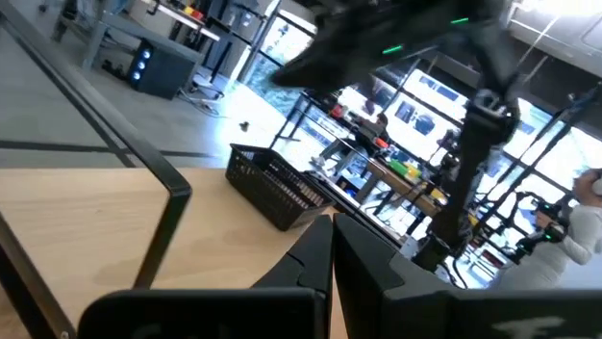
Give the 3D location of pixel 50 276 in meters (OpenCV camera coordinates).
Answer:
(-0.167, 0.072, 0.205)

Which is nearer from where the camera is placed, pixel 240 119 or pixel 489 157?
pixel 489 157

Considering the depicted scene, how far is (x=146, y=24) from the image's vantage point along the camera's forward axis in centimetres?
328.3

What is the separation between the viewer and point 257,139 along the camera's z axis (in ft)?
13.432

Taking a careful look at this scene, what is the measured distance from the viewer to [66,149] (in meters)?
1.862

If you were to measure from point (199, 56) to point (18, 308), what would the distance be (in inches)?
143.86

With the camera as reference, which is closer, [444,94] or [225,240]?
[225,240]

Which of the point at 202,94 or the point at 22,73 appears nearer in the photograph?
the point at 22,73

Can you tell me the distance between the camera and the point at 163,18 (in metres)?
3.341

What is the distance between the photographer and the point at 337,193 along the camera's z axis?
87.0 centimetres

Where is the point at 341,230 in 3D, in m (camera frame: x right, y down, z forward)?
(0.012, 0.018, 0.089)

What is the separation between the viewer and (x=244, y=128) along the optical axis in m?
4.206

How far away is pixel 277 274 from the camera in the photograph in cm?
6.4

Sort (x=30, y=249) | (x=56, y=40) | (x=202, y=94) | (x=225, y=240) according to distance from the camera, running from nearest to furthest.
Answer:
(x=30, y=249) < (x=225, y=240) < (x=56, y=40) < (x=202, y=94)

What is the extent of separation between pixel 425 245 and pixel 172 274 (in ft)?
2.043

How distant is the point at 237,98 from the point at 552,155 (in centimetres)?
401.8

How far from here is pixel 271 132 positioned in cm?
428.1

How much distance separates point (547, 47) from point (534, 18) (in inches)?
14.97

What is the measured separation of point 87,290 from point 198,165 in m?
2.501

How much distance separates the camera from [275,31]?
14.120 feet

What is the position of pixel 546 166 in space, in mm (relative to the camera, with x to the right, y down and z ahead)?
(2842, -38, 3556)

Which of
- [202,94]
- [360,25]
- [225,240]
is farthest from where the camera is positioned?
[202,94]

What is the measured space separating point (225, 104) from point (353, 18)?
419.4cm
